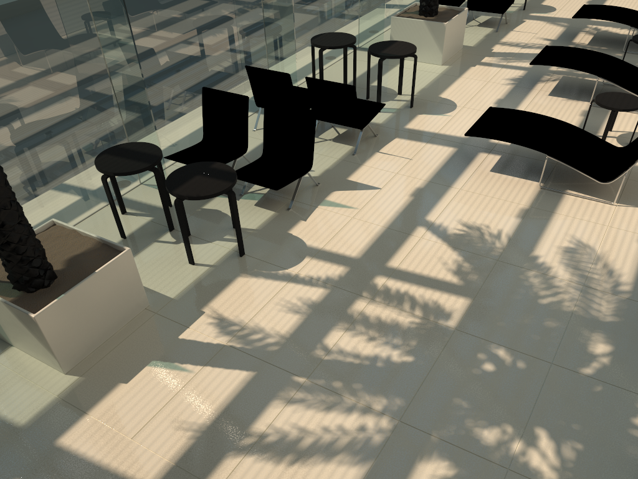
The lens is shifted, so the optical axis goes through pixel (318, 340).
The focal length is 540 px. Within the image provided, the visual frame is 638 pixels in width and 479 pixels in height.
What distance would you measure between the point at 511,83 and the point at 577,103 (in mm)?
1131

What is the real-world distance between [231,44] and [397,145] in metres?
2.59

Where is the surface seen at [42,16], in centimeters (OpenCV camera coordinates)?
(-255, -299, 502)

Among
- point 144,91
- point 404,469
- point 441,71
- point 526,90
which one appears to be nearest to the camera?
point 404,469

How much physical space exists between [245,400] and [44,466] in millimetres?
1493

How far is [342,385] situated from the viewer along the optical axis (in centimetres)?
432

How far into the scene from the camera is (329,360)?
4.51 metres

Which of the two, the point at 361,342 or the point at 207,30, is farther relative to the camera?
the point at 207,30

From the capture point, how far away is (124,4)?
5.16 metres

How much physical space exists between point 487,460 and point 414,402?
689 millimetres

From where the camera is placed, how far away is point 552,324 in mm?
4726

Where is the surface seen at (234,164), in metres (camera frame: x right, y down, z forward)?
(-1.02, -2.12, 6.54)

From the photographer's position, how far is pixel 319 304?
16.5 feet

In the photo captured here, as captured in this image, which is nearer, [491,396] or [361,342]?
[491,396]

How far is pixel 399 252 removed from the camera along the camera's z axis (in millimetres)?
5551

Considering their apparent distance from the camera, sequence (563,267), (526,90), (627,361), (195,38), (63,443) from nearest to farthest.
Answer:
(63,443)
(627,361)
(563,267)
(195,38)
(526,90)

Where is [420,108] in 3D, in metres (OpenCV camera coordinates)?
(1.51, -3.45, 8.08)

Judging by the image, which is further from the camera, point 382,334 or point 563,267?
point 563,267

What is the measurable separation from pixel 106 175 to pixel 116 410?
2542mm

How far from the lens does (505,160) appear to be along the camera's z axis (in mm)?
6850

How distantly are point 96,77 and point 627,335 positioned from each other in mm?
5753

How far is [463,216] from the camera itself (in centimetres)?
598

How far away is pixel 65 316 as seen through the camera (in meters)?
4.29
